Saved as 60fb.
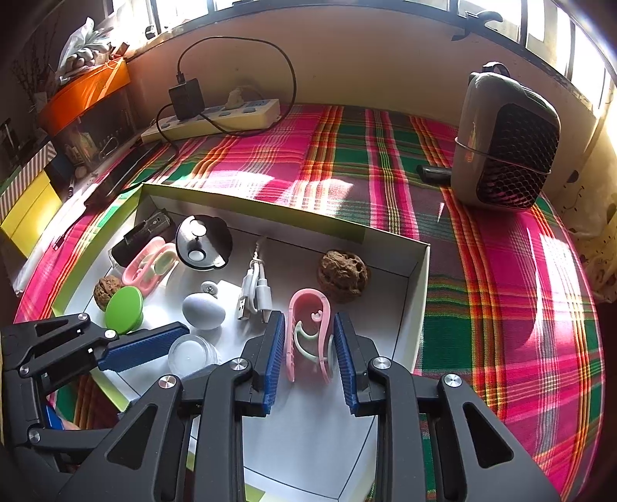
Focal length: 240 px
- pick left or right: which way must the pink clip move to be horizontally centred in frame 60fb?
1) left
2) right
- 2
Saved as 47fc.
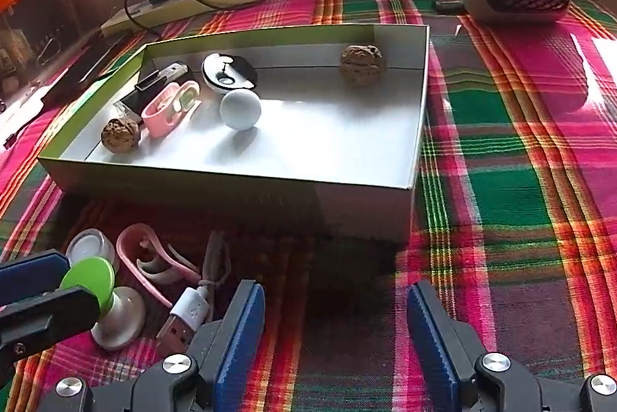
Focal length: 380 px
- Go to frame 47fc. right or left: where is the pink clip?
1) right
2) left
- 2
